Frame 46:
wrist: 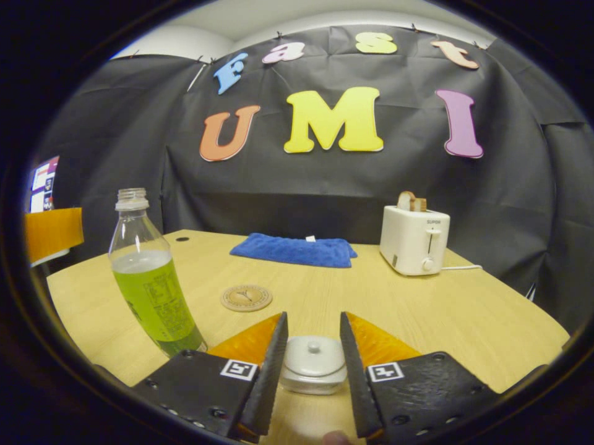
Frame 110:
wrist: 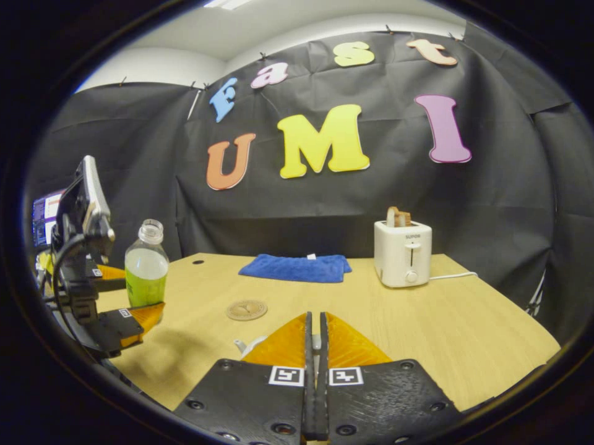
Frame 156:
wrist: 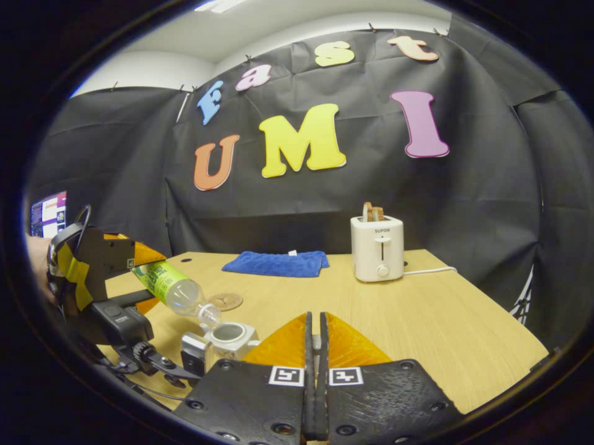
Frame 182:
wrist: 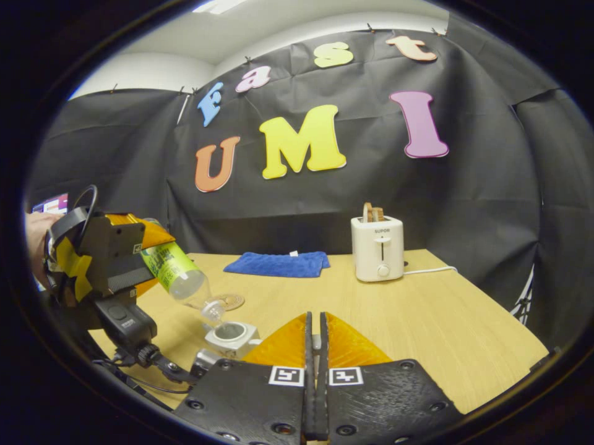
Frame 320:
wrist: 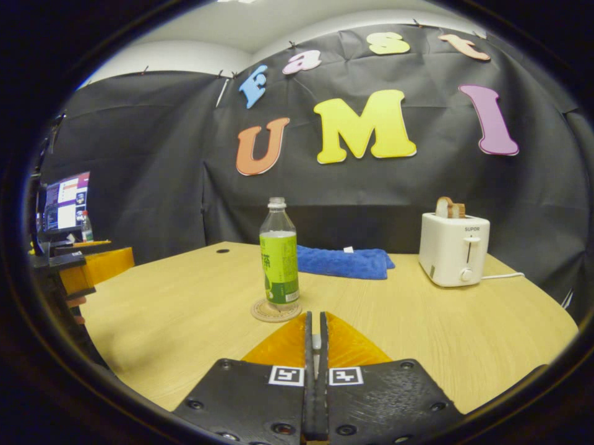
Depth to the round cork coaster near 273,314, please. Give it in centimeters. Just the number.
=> 30.5
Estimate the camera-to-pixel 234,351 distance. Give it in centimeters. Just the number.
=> 20.3
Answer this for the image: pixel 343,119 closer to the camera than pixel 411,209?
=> no
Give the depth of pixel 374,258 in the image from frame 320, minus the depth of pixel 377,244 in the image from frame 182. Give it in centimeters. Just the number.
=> 10.4
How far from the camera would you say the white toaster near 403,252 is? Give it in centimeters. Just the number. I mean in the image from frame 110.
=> 41.9
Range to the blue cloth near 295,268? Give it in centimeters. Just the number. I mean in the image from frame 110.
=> 65.3
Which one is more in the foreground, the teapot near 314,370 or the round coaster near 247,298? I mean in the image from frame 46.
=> teapot
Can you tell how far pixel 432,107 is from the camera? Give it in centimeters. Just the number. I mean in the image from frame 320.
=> 47.7
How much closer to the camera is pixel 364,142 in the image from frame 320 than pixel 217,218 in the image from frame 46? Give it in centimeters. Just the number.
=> 26.8
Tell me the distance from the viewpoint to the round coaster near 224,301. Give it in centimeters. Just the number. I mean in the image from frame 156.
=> 42.4
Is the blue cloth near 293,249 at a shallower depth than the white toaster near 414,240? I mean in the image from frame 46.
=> no
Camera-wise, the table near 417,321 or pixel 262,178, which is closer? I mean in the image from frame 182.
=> table near 417,321
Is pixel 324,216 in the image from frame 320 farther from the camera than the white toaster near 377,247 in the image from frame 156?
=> yes
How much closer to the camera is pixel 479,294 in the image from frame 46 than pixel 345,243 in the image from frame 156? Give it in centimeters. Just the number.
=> 48.1
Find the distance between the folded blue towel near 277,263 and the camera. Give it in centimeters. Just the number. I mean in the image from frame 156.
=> 68.7
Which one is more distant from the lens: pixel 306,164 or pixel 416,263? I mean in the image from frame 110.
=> pixel 306,164
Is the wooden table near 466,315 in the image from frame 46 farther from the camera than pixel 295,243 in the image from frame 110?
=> no
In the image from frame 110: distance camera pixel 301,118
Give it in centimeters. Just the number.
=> 80.1
